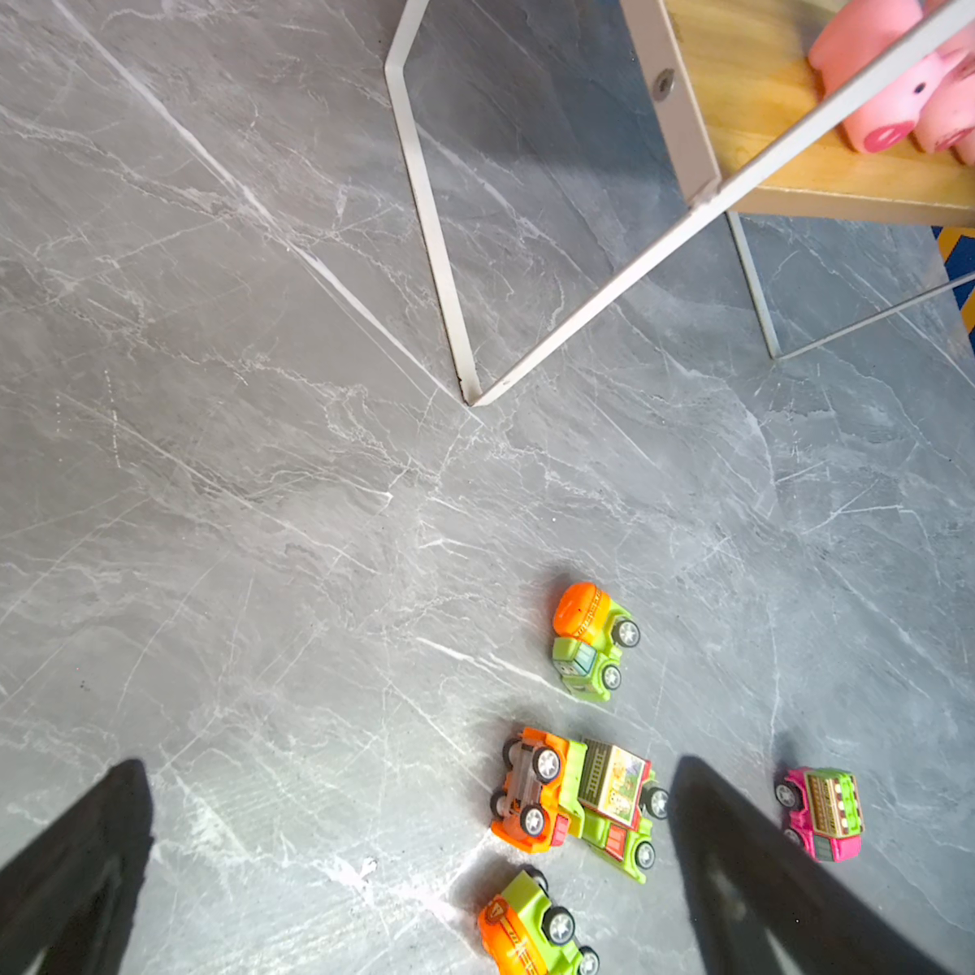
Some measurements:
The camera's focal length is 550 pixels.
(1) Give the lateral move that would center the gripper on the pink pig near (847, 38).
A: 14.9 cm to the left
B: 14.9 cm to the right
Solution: B
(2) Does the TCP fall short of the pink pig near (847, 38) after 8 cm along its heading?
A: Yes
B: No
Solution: A
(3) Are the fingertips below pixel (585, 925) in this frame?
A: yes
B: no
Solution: B
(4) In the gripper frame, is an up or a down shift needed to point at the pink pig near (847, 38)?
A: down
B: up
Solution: B
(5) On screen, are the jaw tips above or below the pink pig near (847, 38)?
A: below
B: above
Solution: A
